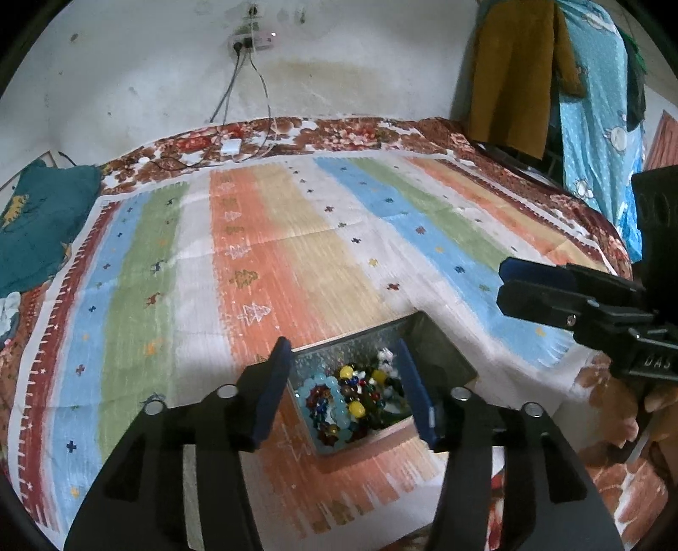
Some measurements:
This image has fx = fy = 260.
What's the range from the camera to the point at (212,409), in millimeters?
Close to 64 millimeters.

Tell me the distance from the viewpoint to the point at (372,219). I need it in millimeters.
Somewhere near 497 millimeters.

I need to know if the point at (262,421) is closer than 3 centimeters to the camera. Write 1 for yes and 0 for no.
0

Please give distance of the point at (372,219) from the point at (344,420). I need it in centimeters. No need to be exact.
Looks like 38 centimeters.

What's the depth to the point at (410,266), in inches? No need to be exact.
16 inches, roughly.

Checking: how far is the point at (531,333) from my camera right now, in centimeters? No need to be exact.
The camera is 30 centimeters from the point at (531,333).

